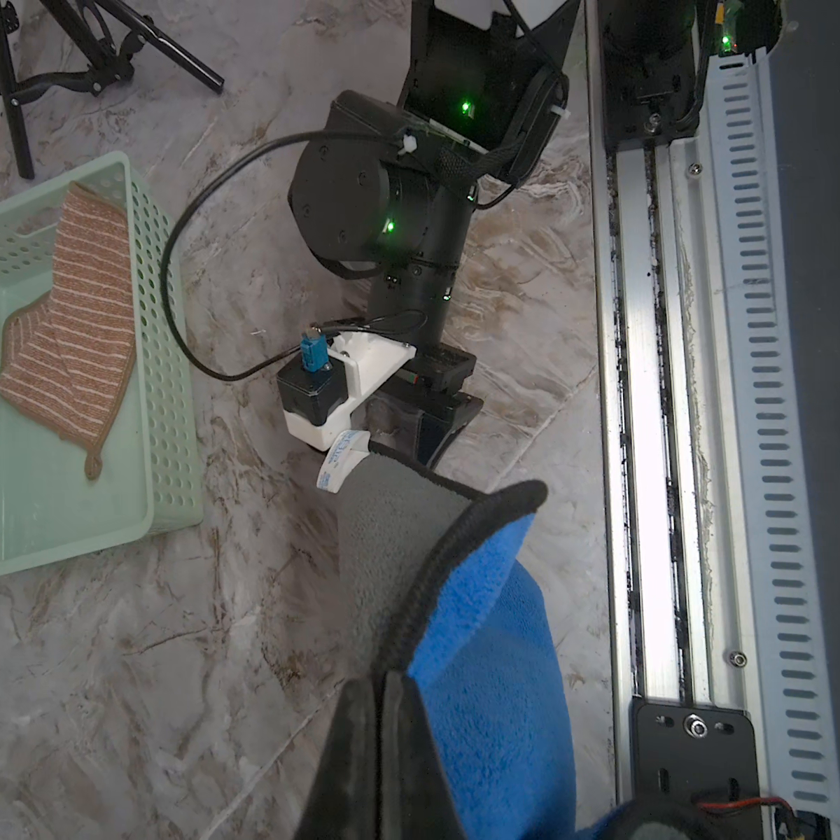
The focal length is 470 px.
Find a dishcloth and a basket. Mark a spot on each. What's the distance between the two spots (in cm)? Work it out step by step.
Dishcloth: pixel (65, 369), depth ≈ 48.3 cm
Basket: pixel (5, 509), depth ≈ 47.9 cm
Gap in the image plane ≈ 14.6 cm
Depth gap = 48.3 - 47.9 = 0.4 cm
Total distance = √(gap in the image plane² + depth gap²) = √(14.6² + 0.4²) = 14.6 cm
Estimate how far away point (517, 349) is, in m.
0.40
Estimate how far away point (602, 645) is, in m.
0.34
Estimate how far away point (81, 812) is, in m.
0.40
